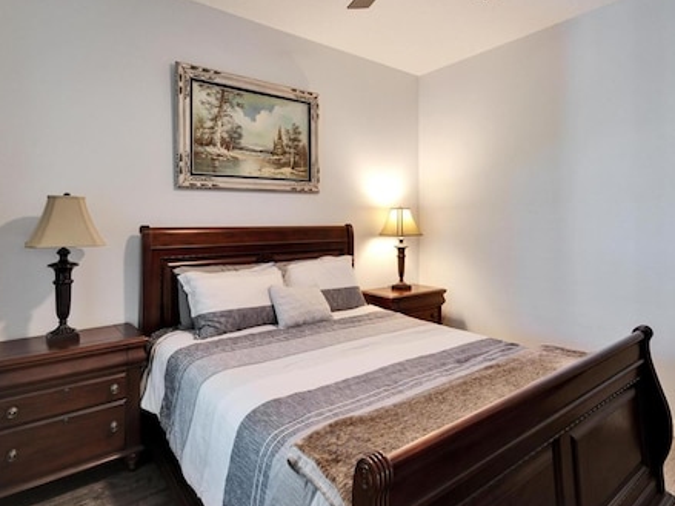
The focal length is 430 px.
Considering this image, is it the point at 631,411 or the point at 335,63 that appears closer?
the point at 631,411

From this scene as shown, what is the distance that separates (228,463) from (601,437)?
1.34 m

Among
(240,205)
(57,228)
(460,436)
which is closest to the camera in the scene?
(460,436)

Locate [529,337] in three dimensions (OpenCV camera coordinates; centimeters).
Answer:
(153, 67, 342)

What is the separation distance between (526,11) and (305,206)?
83.8 inches

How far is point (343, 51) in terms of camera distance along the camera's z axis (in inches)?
143

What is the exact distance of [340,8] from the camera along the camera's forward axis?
290 centimetres

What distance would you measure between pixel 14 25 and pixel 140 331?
1782 millimetres

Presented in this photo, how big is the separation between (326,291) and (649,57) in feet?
8.52

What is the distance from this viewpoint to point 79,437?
2.22 metres

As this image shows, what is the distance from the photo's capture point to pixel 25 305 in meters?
2.41

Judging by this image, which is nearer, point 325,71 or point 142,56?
point 142,56

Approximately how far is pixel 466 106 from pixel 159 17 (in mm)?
2507

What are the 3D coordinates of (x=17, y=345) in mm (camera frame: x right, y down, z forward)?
(-1575, 451, 2245)

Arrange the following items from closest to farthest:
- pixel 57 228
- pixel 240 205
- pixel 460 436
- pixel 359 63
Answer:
pixel 460 436 → pixel 57 228 → pixel 240 205 → pixel 359 63

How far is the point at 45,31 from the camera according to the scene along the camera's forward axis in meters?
2.40

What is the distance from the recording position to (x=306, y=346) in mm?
2256

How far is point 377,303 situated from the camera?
3.62 meters

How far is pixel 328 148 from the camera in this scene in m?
3.61

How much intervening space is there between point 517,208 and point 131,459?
3095mm

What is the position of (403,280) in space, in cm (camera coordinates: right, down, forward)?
(63, 25, 408)

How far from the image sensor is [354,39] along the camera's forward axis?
3.39m
